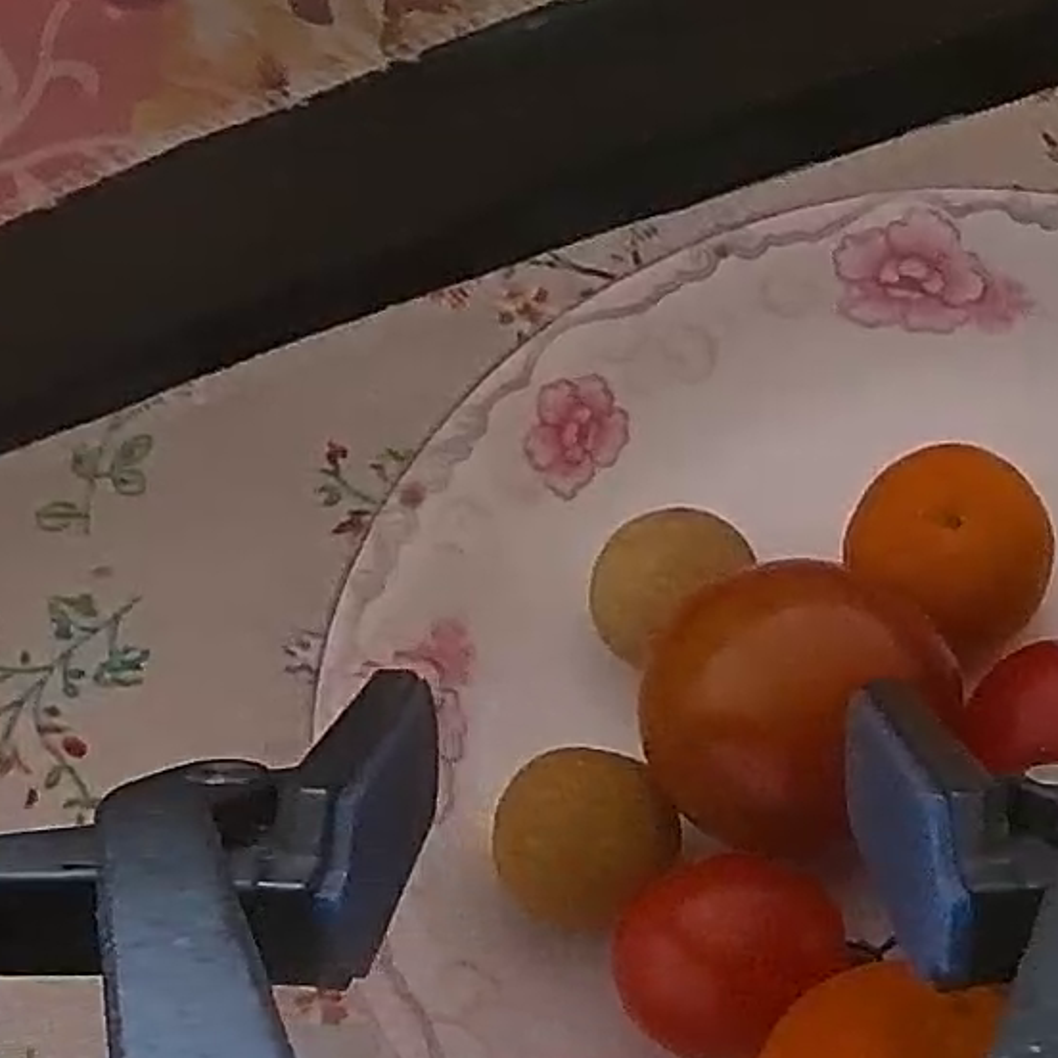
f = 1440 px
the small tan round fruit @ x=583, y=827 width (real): 2.5 centimeters.
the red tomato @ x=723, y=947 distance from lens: 16.5 centimeters.
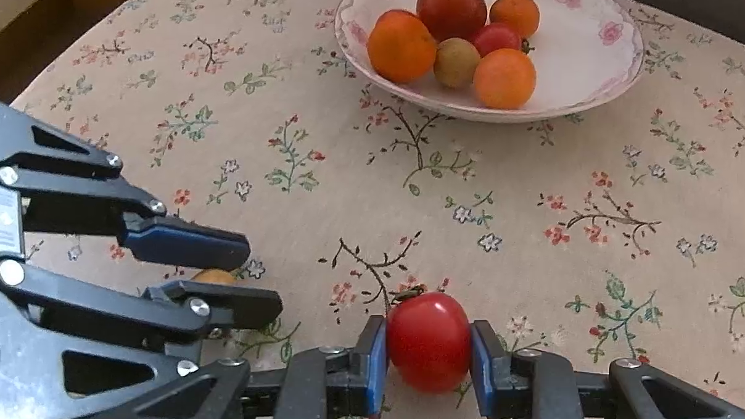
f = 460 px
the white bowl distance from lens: 26.8 centimeters.
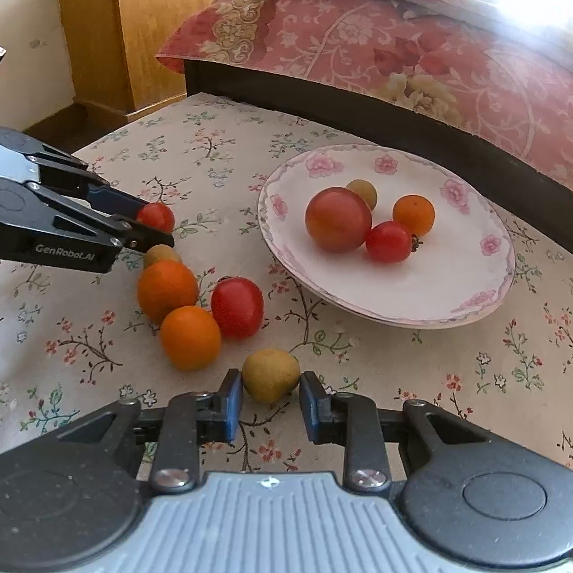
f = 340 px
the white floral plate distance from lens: 20.4 centimeters.
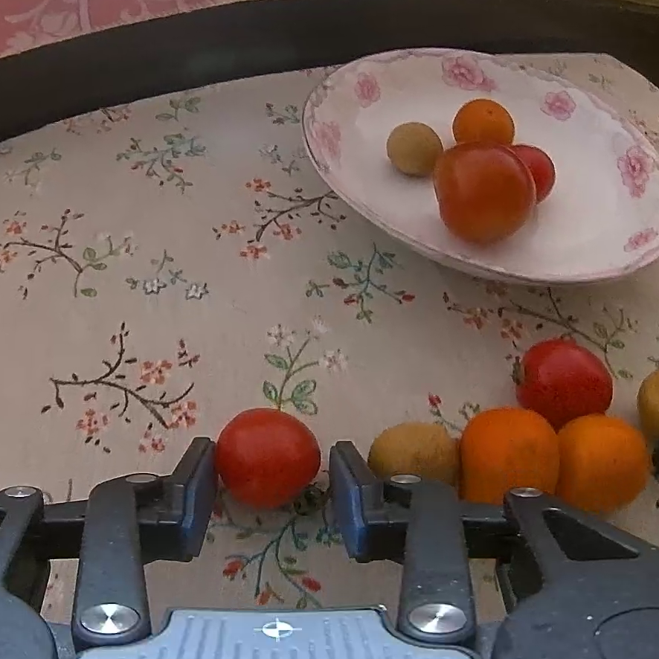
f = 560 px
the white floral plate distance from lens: 23.1 centimeters.
